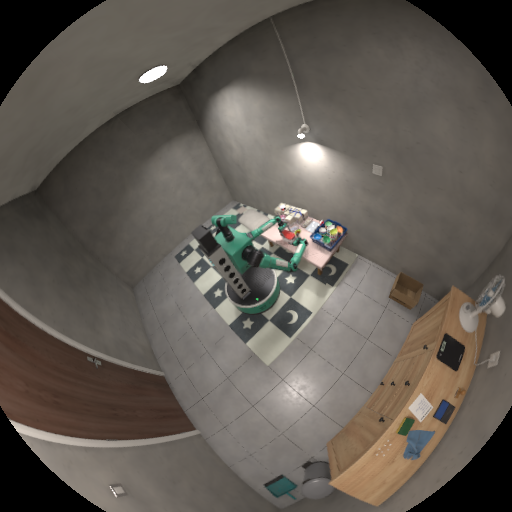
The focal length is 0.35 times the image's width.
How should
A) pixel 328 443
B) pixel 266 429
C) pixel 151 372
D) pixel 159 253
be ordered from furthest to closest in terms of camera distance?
pixel 159 253, pixel 151 372, pixel 266 429, pixel 328 443

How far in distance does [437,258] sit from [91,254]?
4510mm

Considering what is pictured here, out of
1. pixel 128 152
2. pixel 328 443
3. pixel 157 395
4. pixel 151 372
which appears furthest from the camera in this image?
pixel 128 152

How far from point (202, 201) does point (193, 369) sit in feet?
9.151

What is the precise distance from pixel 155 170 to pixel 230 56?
2015 millimetres

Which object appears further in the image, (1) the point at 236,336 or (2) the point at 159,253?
(2) the point at 159,253

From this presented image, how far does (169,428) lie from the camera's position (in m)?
0.932

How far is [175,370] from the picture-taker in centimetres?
168.8

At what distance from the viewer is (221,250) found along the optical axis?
4.286 ft

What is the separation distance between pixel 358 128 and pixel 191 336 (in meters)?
2.689

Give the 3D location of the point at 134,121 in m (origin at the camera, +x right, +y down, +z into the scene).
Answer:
(-1.806, -1.999, 1.678)

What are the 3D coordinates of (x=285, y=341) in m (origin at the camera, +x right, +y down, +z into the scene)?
(0.292, 0.847, 1.617)

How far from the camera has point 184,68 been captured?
3.872 feet

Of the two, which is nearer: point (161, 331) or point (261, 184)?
point (161, 331)

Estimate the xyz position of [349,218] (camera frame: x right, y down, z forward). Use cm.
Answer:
(100.3, -40.2, 171.1)

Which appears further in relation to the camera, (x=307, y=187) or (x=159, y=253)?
(x=159, y=253)

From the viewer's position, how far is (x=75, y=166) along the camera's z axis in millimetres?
1368

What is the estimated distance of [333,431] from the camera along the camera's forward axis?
906 mm

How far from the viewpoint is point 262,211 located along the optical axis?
306.5cm

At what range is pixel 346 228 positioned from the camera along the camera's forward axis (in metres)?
1.753

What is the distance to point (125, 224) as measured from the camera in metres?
2.357

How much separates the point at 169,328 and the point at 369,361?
239.3cm

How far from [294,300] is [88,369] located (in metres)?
2.117
